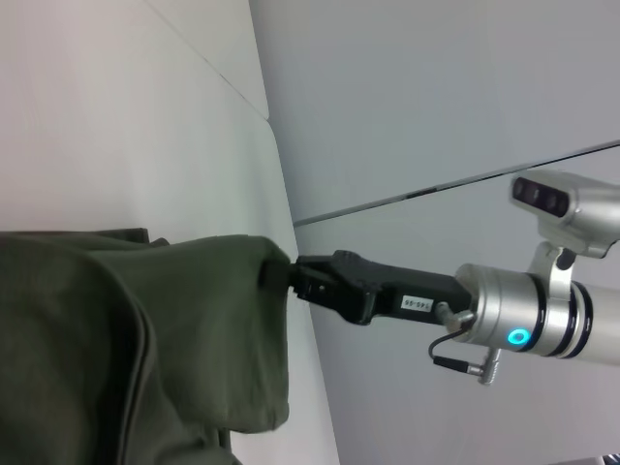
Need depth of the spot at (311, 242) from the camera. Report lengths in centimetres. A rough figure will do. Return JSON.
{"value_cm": 82}
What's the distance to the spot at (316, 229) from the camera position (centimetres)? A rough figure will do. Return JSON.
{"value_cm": 82}
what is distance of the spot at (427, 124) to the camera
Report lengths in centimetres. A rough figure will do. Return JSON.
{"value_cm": 80}
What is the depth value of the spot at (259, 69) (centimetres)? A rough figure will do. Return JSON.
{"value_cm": 84}
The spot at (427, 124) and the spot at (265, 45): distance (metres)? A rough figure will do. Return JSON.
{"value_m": 0.27}
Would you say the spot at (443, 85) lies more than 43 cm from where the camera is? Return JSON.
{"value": true}
